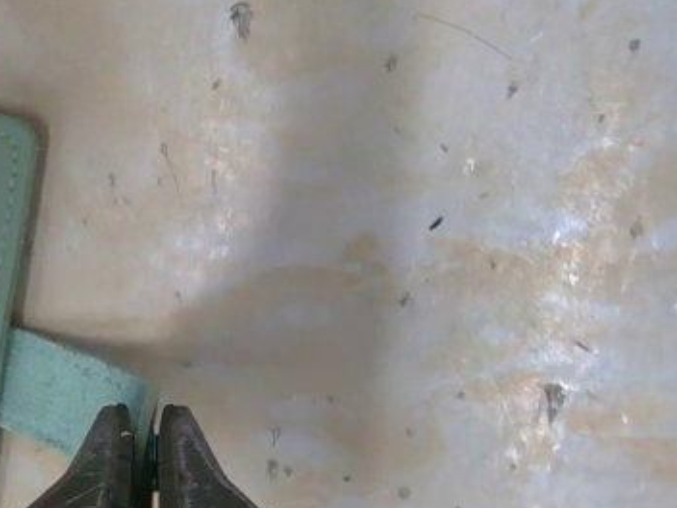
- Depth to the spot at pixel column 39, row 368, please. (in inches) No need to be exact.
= 6
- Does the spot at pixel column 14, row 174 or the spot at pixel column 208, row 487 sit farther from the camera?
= spot at pixel column 14, row 174
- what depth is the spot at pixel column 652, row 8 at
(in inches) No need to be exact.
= 5
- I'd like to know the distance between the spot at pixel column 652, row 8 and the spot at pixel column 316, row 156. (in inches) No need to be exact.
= 2
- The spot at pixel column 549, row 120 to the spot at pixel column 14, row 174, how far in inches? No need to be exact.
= 4
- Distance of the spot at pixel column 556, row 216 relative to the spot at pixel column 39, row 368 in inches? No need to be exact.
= 4
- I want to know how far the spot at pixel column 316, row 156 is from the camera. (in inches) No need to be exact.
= 6
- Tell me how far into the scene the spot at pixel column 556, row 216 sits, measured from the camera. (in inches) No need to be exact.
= 6
